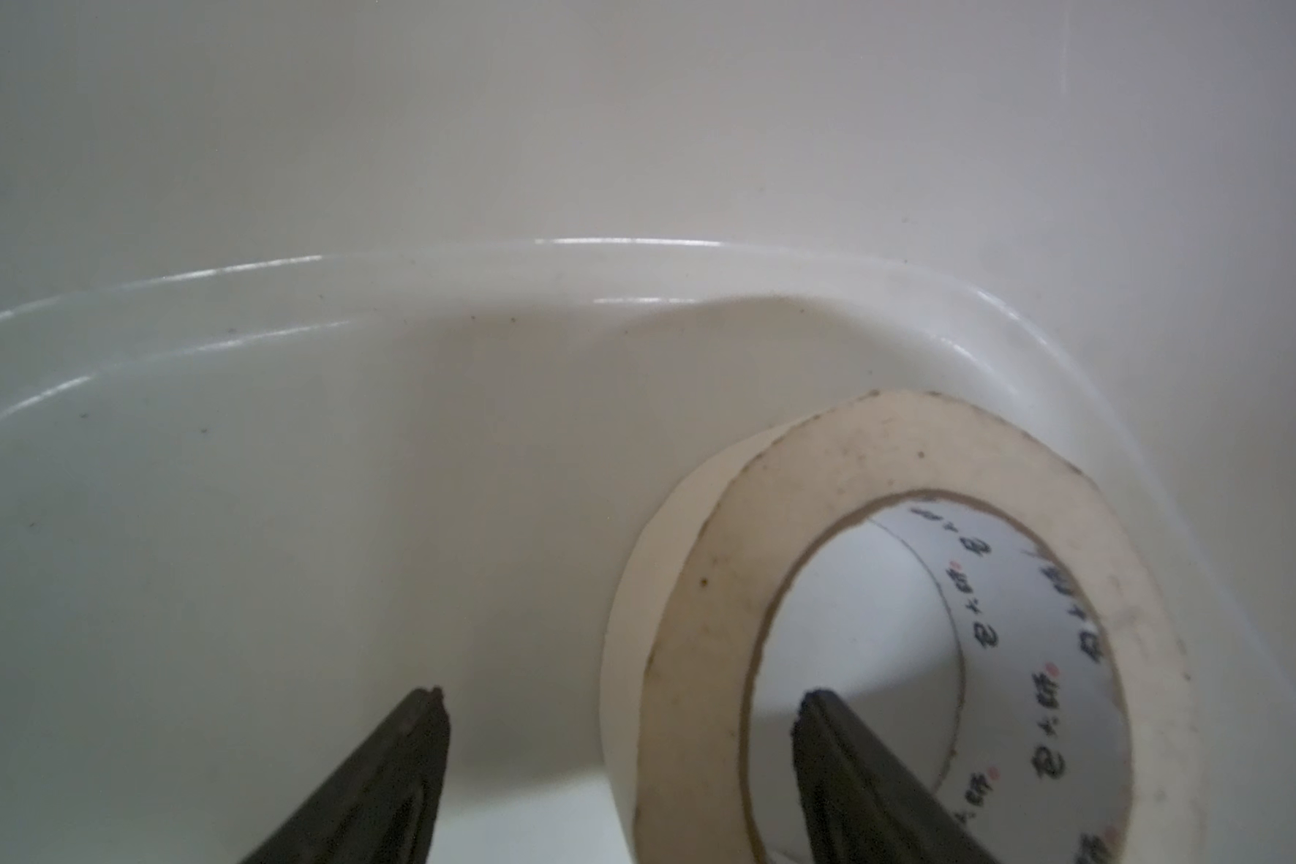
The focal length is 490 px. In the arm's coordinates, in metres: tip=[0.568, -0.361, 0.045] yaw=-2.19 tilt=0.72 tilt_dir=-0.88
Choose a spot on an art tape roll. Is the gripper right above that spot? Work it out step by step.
Art tape roll: pixel (891, 528)
Spot straight below the gripper: (624, 714)
Offset right in the picture ≈ 0.072 m
Offset up in the picture ≈ 0.034 m
Picture right, in the arm's axes = (cos(yaw), sin(yaw)) = (cos(-2.19), sin(-2.19)) = (-0.580, -0.814)
Picture up, in the arm's axes = (-sin(yaw), cos(yaw)) = (0.814, -0.580)
Move = offset right × picture right + offset up × picture up = 0.072 × (-0.580, -0.814) + 0.034 × (0.814, -0.580) = (-0.014, -0.078) m
Goal = tip + move = (0.568, -0.361) + (-0.014, -0.078) = (0.554, -0.439) m
Distance to move = √((-0.014)² + (-0.078)²) = 0.079 m
Lined up (within 0.02 m)? 0.079 ≥ 0.02, so no
